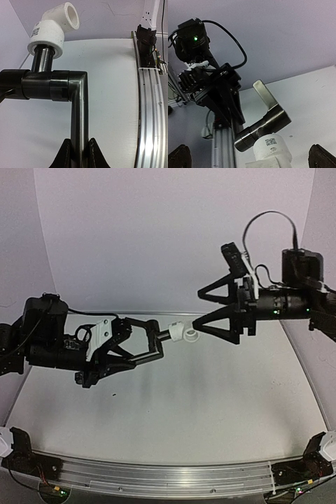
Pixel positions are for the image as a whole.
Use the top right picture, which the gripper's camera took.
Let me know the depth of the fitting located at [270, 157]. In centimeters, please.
11.8 cm
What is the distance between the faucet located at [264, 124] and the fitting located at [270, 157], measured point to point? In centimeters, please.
6.1 cm
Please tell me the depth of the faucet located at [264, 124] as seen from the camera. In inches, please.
7.0 in
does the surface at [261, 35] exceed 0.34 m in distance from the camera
yes
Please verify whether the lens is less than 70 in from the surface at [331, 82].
yes
